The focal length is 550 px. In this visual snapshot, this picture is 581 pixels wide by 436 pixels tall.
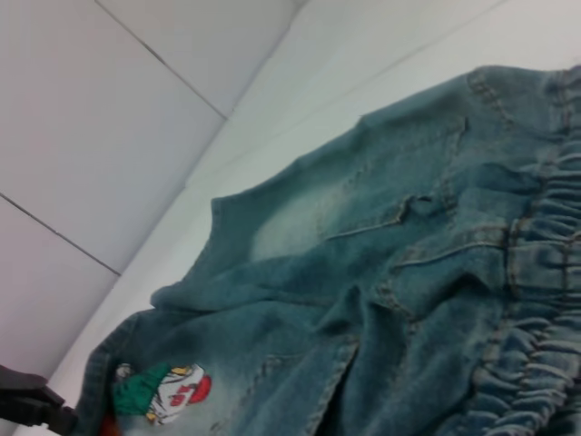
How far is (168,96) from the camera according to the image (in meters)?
1.077

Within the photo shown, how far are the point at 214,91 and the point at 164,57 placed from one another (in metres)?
0.117

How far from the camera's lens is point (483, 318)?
9.53 inches

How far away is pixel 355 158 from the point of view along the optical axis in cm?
48.0

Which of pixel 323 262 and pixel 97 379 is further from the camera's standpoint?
pixel 97 379

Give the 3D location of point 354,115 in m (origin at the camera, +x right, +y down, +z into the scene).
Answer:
(0.065, -0.113, 0.598)

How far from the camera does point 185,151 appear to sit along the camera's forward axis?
108.3 centimetres

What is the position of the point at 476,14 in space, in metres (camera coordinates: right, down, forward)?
(0.171, -0.194, 0.525)

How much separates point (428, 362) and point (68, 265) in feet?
2.642

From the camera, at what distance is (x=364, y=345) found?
28.3cm

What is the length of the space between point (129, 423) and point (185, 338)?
86 millimetres

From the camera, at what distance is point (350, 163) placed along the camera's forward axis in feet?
1.586

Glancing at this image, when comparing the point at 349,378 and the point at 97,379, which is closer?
the point at 349,378

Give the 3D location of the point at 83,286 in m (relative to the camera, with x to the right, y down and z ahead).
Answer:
(-0.356, 0.112, 0.931)

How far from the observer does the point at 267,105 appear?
3.168 feet

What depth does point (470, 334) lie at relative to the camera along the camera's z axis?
240 mm

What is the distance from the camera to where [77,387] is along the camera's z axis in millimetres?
713

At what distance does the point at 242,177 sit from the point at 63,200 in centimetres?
35.1

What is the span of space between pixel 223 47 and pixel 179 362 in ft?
2.734

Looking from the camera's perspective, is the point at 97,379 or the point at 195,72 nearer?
the point at 97,379

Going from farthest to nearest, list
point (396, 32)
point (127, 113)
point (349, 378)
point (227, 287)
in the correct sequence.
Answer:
point (127, 113)
point (396, 32)
point (227, 287)
point (349, 378)

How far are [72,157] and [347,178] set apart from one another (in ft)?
2.117

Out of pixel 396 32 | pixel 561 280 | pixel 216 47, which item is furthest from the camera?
pixel 216 47
